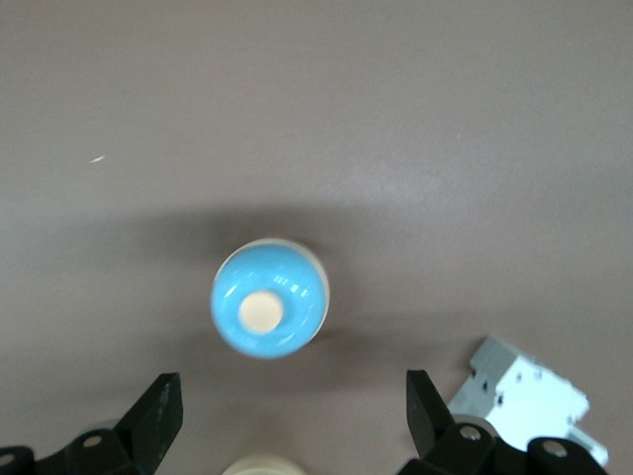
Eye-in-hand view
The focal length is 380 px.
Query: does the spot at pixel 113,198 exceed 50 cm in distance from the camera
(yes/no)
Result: No
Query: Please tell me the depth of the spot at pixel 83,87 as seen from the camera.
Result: 21.1 cm
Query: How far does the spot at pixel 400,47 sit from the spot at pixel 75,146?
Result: 18.8 cm
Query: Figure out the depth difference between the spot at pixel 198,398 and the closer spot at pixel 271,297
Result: 3.9 cm
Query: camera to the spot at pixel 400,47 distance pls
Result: 20.5 cm
